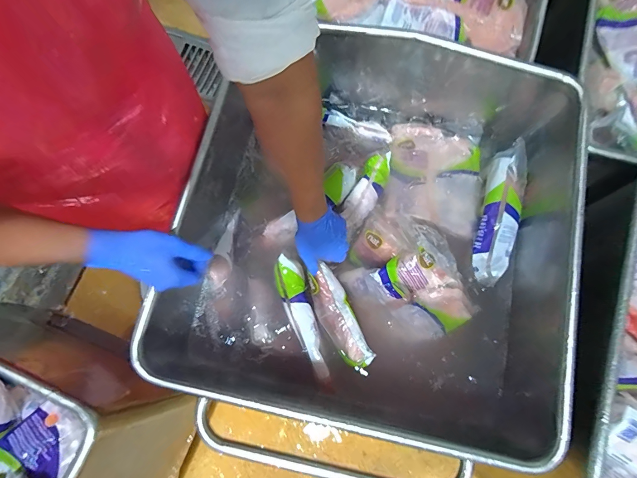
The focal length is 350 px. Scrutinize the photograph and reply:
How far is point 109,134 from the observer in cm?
44.9

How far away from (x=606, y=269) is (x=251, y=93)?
744 mm

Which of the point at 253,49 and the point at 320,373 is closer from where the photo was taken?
the point at 253,49

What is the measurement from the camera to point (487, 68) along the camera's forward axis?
0.665 metres

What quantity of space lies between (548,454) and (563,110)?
2.035ft

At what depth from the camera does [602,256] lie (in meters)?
0.696

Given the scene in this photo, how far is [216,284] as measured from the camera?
747mm

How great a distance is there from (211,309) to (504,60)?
742 millimetres

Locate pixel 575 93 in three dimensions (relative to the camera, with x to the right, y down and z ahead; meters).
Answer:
(0.473, -0.268, 0.640)

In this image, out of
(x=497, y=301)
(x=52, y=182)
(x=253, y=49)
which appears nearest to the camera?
(x=253, y=49)

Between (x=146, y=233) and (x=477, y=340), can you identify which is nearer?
(x=146, y=233)

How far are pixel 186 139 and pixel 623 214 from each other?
0.811 metres

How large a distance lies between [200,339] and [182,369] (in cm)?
8.1

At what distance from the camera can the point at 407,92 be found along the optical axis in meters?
0.799

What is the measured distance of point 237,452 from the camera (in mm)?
540

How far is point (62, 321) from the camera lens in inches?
36.11

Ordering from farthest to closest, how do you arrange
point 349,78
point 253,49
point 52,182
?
point 349,78
point 52,182
point 253,49

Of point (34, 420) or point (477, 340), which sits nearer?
point (477, 340)

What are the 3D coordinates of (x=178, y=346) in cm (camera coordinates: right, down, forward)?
(-27.0, 21.0, 68.5)

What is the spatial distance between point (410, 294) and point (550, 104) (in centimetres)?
48.0

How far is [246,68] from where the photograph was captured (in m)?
0.313

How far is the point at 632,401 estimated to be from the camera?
49.4 centimetres

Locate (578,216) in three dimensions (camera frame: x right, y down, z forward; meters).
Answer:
(0.424, -0.036, 0.559)
